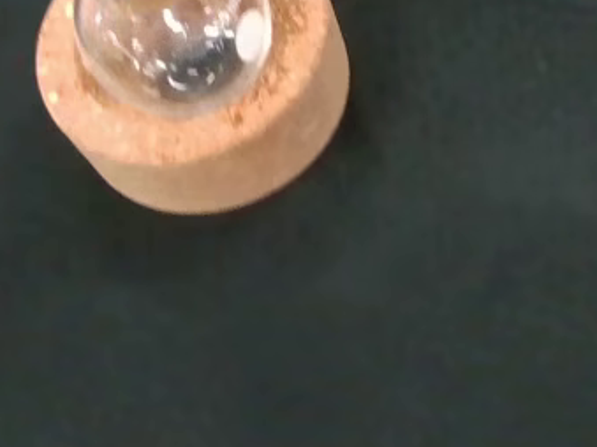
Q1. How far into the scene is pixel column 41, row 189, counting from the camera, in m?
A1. 0.308 m

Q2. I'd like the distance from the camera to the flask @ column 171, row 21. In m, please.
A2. 0.260 m

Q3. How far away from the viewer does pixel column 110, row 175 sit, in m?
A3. 0.289 m

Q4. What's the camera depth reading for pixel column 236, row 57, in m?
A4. 0.270 m

